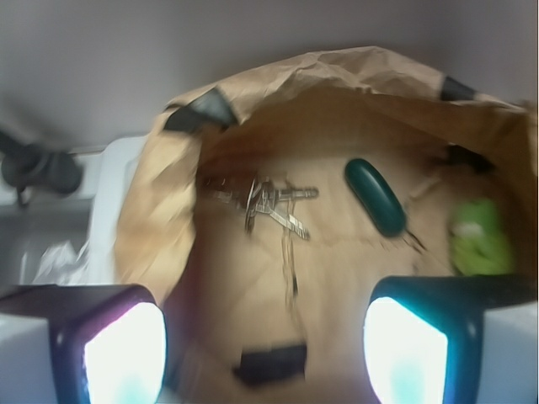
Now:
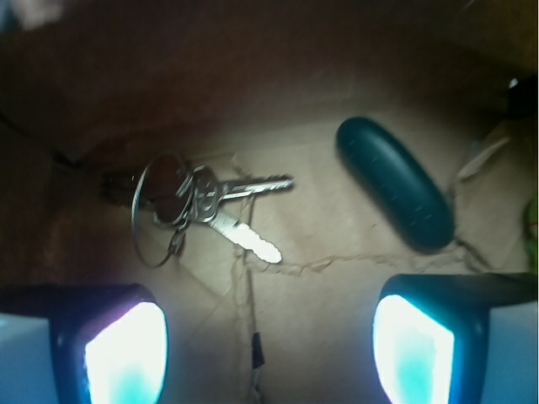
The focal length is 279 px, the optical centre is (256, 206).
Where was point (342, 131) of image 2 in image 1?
[348, 165]
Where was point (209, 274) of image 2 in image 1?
[268, 243]
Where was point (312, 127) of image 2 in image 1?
[331, 160]
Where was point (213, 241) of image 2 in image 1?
[271, 223]
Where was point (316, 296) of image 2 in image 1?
[328, 258]
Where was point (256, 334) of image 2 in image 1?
[294, 277]
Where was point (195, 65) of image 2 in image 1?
[272, 124]
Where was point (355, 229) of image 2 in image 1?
[352, 222]
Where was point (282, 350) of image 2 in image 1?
[308, 286]
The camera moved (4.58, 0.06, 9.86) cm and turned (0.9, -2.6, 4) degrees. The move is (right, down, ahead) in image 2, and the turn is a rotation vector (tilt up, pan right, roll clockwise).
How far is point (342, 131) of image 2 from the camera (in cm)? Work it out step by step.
Same point in image 1: (348, 165)
Lens distortion: small
With the camera's turn undone = (348, 165) rotated by (-0.9, 2.6, -4) degrees = (359, 162)
Shift in y = 162 - 131 = 31 px
Pixels from centre = 162 - 206 = -44 px
Depth = (focal length × move down - pixels from centre × move ahead) / shift = (279 × 0.06 - (-44) × 9.86) / 31 = (16.74 - (-433.84)) / 31 = 450.58 / 31 = 14.5 cm
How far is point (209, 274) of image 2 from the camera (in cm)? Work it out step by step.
Same point in image 1: (268, 243)
Lens distortion: small
With the camera's turn undone = (268, 243) rotated by (-0.9, 2.6, -4) degrees = (283, 246)
Shift in x = 283 - 209 = 74 px
Pixels from centre = 283 - 256 = 27 px
Depth = (focal length × move right - pixels from centre × move ahead) / shift = (279 × 4.58 - 27 × 9.86) / 74 = (1277.82 - 266.22) / 74 = 1011.6 / 74 = 13.7 cm
